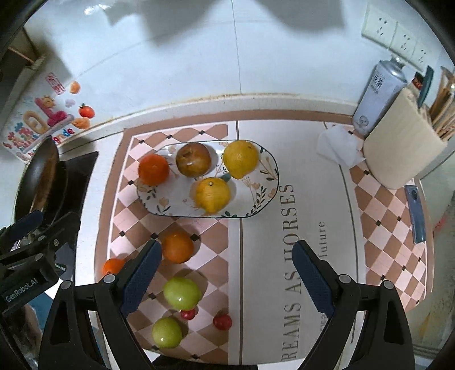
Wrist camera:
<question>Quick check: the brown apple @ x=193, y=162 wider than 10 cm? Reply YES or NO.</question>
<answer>NO</answer>
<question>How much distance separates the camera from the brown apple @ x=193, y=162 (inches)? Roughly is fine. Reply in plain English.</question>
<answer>Along the camera's viewing axis, the brown apple @ x=193, y=162 is 12 in out.</answer>
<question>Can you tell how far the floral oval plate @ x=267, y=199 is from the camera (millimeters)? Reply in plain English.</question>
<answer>From the viewpoint of this photo, the floral oval plate @ x=267, y=199 is 292 mm away.</answer>
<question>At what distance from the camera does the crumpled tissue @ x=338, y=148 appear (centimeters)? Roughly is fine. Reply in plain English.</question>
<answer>The crumpled tissue @ x=338, y=148 sits 33 cm from the camera.</answer>
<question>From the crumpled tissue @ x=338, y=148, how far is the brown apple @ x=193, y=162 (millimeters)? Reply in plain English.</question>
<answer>The vector from the crumpled tissue @ x=338, y=148 to the brown apple @ x=193, y=162 has a length of 314 mm.</answer>
